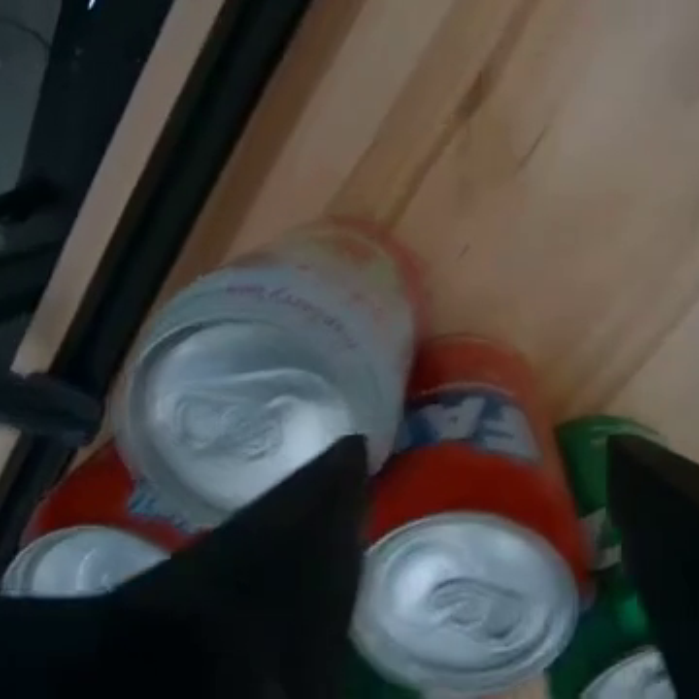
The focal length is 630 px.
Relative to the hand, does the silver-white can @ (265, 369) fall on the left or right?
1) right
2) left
2
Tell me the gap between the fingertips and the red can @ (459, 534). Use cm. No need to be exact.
4 cm.
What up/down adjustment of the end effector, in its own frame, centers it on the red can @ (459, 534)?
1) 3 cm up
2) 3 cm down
2
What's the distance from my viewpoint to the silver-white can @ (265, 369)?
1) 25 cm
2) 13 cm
2
